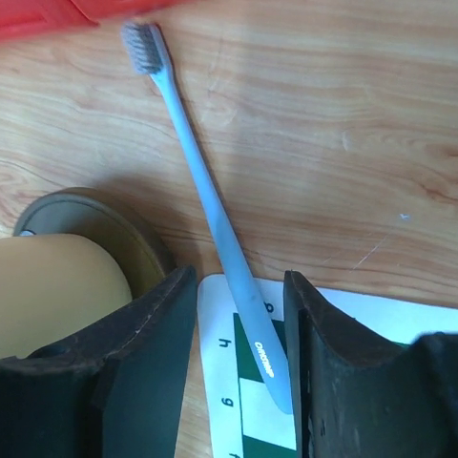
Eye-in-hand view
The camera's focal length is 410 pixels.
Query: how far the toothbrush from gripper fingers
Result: 10.4 cm
